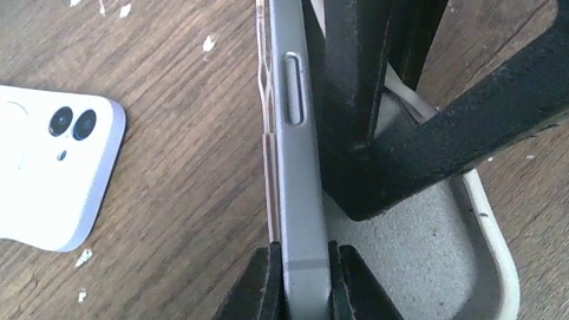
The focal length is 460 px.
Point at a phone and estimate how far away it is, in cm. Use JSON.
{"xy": [19, 161], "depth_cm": 23.3}
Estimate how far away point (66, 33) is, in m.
0.276
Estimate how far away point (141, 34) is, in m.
0.255
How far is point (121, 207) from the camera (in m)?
0.218
